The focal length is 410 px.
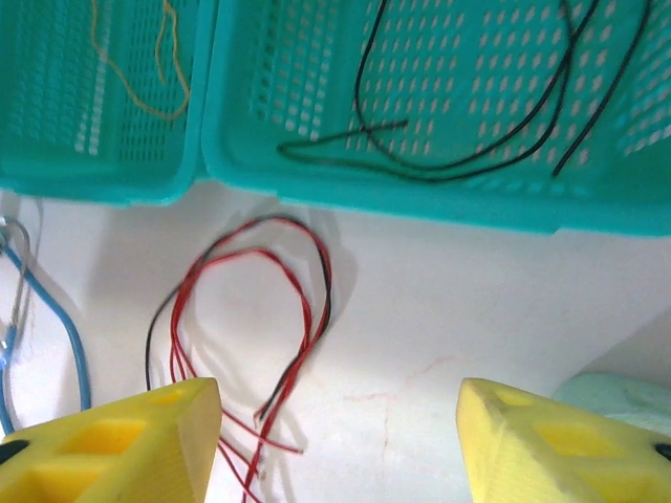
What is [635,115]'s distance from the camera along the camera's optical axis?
226mm

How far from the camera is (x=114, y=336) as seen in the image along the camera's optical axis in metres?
0.438

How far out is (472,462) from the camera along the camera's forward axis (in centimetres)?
8.6

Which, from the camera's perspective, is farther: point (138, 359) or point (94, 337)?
point (94, 337)

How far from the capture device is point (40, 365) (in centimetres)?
49.5

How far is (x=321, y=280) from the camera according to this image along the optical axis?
0.332 m

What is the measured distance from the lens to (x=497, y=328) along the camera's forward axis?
0.275 meters

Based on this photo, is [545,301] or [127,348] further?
[127,348]

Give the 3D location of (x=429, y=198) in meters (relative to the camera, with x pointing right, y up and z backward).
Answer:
(0.045, 0.025, -0.192)

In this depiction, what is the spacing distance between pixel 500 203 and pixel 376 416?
20.0 centimetres

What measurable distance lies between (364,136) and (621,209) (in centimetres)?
19.2

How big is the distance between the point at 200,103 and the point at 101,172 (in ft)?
0.727

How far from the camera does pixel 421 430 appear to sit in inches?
11.61

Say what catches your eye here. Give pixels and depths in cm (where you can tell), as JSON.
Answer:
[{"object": "table", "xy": [419, 314], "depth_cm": 29.7}, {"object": "black wires", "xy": [358, 87]}]

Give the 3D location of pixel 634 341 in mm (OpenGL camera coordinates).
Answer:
(179, -53, -242)

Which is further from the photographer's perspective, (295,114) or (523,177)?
(295,114)

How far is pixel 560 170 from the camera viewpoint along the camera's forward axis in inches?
10.14

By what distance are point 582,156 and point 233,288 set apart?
286mm
